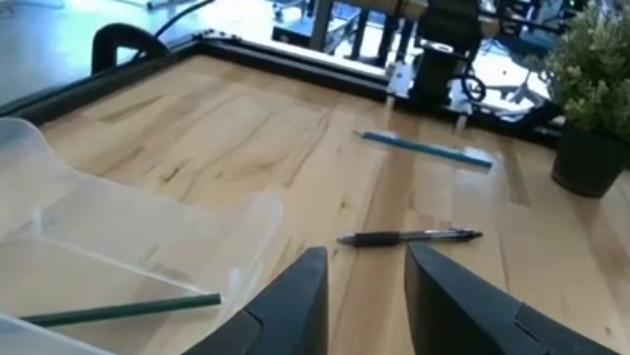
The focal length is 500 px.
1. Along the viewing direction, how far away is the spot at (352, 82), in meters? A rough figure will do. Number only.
0.76
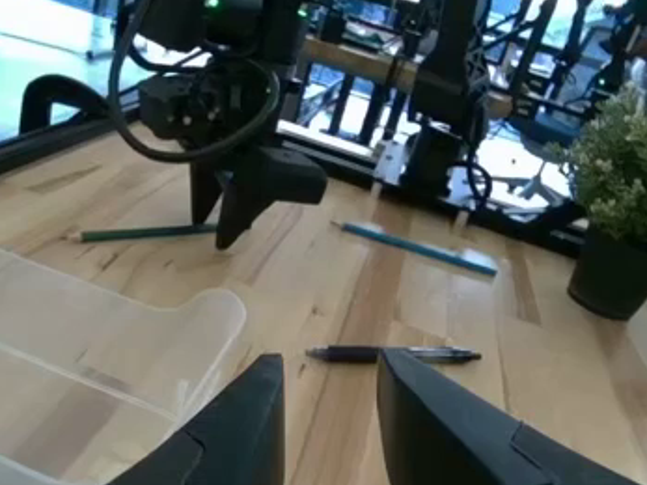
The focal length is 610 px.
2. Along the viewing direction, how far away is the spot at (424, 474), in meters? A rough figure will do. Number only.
0.08
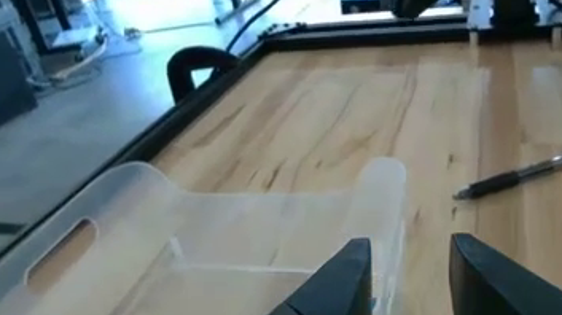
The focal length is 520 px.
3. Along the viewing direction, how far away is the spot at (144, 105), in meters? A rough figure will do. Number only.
3.27
